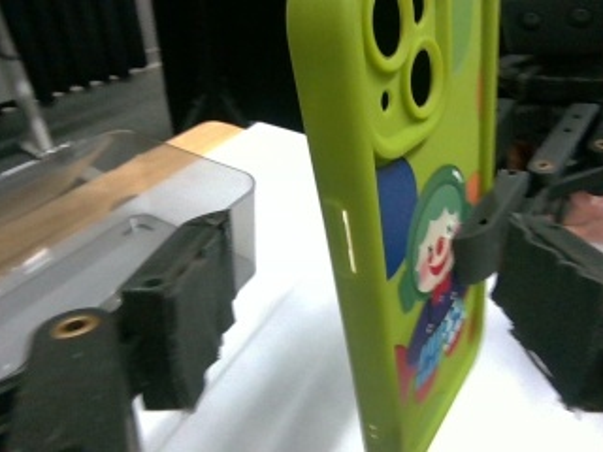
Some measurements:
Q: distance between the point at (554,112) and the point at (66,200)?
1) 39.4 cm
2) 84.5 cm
1)
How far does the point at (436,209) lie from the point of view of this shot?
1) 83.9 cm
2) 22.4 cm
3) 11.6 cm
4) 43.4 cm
3)
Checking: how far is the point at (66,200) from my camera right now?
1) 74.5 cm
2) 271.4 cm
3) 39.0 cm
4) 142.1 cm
3)
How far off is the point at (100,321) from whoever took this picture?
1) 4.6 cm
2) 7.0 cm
2)
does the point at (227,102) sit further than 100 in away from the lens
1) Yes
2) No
2)
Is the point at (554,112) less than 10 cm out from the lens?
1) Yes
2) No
2)
